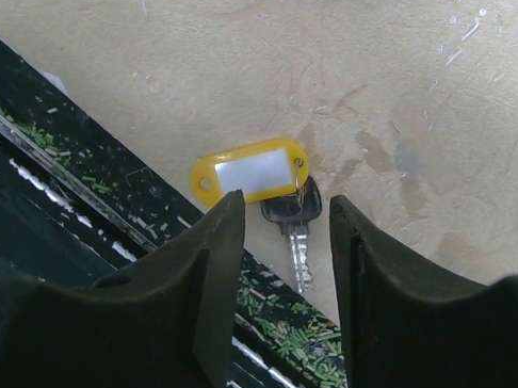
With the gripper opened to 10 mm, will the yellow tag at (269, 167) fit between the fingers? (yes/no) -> No
